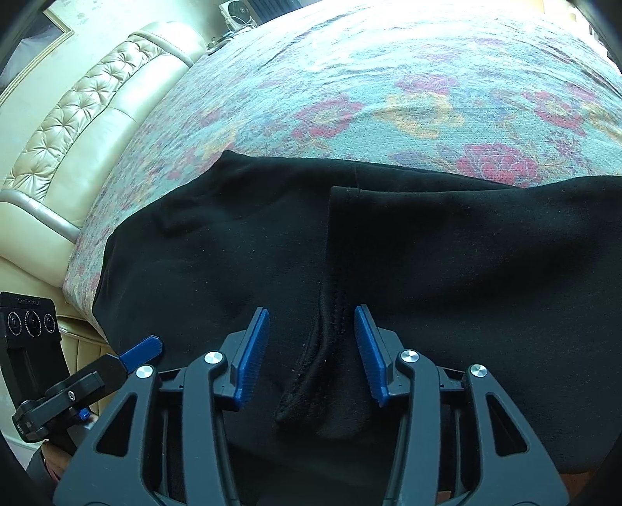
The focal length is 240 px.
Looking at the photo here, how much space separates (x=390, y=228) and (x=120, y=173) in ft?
3.294

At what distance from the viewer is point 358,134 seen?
209 mm

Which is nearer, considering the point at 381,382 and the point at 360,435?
the point at 381,382

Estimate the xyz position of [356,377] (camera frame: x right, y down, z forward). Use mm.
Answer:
(25, 69, 117)

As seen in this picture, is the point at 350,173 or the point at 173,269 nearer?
the point at 350,173

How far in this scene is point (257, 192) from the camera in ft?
0.669

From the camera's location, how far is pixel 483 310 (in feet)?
0.333

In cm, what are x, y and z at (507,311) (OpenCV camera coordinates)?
(10.7, 3.2, 9.4)

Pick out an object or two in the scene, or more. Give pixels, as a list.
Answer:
- cream tufted headboard (78, 129)

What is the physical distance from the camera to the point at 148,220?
0.268 m

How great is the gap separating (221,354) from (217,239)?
0.139 meters

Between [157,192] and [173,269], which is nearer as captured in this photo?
[173,269]

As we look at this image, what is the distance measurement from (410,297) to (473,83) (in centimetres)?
25.0

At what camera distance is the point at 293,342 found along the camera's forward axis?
141 mm

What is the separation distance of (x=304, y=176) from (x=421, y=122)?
0.125 meters

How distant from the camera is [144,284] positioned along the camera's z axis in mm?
221

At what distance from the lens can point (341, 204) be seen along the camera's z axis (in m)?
0.141

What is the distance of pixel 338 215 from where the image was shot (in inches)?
5.55
